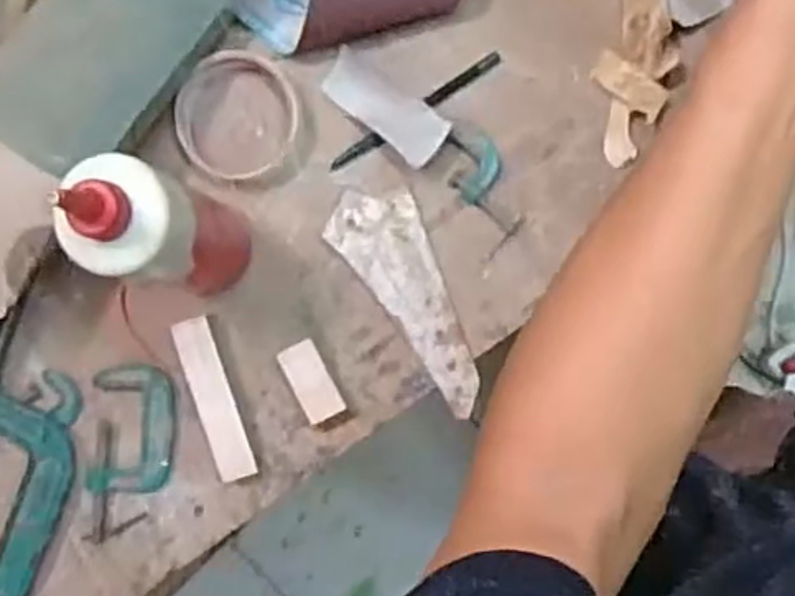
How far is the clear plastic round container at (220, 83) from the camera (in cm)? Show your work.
Endpoints: (238, 49), (238, 188)
Physical size ≈ 9.8 cm
Apparent size = 188 − 49 = 139 px
Focal length ≈ 930 px
Depth = focal length × physical size ÷ apparent size = 930 × 9.8 ÷ 139 = 65.6 cm
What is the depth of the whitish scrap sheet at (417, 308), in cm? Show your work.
Endpoints: (339, 199), (480, 387)
Physical size ≈ 17.1 cm
Apparent size = √((480 − 339)² + (387 − 199)²) = 235 px
Depth = focal length × physical size ÷ apparent size = 930 × 17.1 ÷ 235 = 67.7 cm
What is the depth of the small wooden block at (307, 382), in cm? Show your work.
Endpoints: (292, 345), (331, 422)
Physical size ≈ 6.2 cm
Apparent size = √((331 − 292)² + (422 − 345)²) = 86 px
Depth = focal length × physical size ÷ apparent size = 930 × 6.2 ÷ 86 = 67.0 cm
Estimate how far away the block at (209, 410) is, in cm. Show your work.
Endpoints: (186, 320), (241, 481)
Physical size ≈ 12.5 cm
Apparent size = √((241 − 186)² + (481 − 320)²) = 170 px
Depth = focal length × physical size ÷ apparent size = 930 × 12.5 ÷ 170 = 68.4 cm
